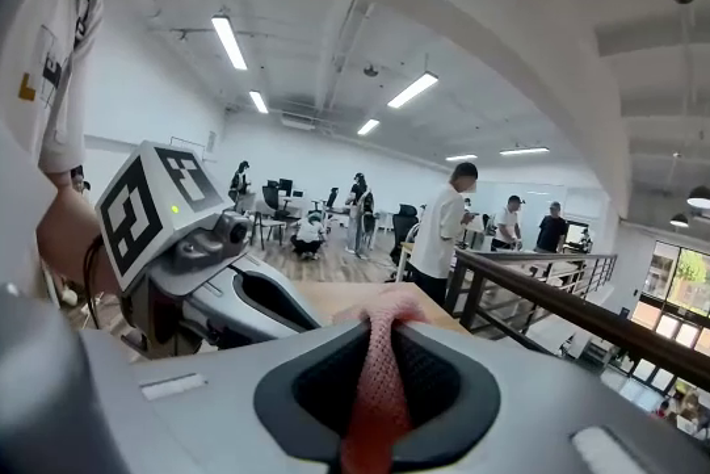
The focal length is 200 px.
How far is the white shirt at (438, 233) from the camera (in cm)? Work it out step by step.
True size ≈ 68.6 cm
Edges: (426, 275), (452, 187)
Apparent size = √((452 − 426)² + (275 − 187)²) = 92 px
Distance from the camera = focal length × true size ÷ apparent size = 200 × 68.6 ÷ 92 = 149.1 cm
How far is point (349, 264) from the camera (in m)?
3.57
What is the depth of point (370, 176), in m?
6.09
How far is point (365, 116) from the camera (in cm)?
554.6
